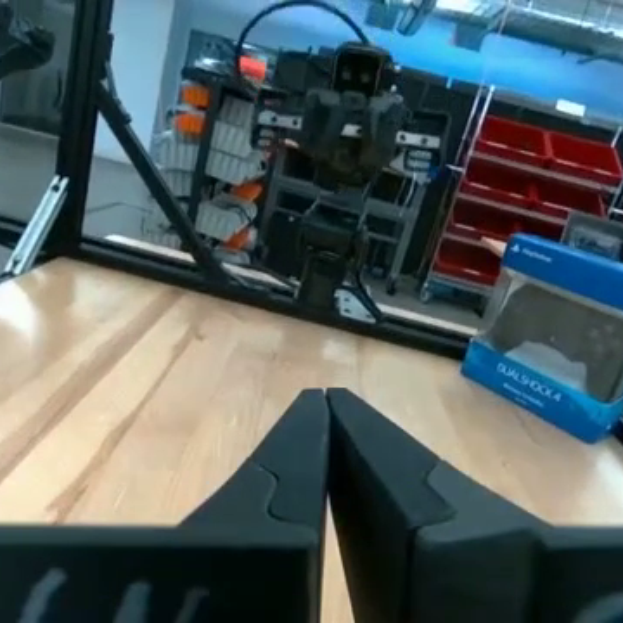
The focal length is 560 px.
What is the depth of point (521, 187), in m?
4.149
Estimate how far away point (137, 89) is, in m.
4.862
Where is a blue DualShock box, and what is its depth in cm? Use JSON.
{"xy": [571, 346], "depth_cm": 61.0}
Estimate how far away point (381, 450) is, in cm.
7.6
